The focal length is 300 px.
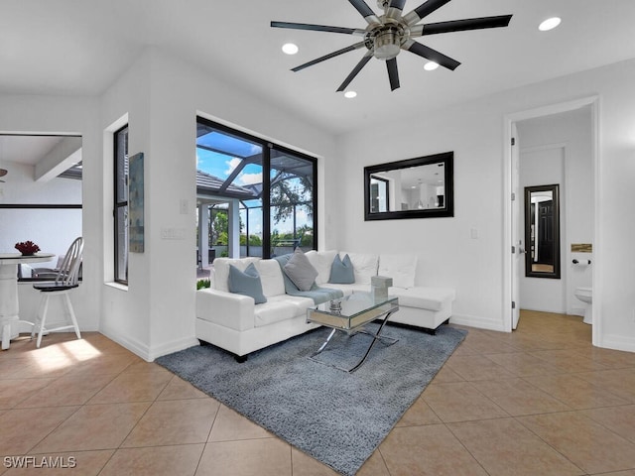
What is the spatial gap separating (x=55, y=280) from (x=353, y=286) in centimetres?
366

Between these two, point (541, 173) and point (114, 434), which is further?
point (541, 173)

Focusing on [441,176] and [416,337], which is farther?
[441,176]

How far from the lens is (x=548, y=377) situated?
7.76 ft

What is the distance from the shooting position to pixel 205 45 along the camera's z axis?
2711mm

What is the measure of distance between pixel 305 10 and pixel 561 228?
14.8ft

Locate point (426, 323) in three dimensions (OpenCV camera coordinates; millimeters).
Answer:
(1206, 953, 3348)

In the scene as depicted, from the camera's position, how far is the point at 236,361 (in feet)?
8.63

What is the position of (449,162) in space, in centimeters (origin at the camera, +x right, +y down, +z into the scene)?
(174, -100, 396)

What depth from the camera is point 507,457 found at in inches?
59.4

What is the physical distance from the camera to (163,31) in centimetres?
253

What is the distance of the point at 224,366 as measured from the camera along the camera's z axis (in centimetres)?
254

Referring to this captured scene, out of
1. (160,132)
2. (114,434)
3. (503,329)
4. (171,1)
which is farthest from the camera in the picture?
(503,329)

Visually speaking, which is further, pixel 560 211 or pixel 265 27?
pixel 560 211

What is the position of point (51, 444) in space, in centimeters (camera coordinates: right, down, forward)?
(-142, 110, 161)

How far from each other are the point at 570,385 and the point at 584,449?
2.74ft

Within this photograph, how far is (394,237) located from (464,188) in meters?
1.14

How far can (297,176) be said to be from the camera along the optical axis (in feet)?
15.6

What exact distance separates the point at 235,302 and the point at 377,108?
10.2 feet

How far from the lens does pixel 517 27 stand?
2.47m

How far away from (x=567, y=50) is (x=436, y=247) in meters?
2.37

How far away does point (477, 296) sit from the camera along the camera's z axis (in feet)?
12.2

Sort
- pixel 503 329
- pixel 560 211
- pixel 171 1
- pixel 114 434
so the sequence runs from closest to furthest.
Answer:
pixel 114 434
pixel 171 1
pixel 503 329
pixel 560 211
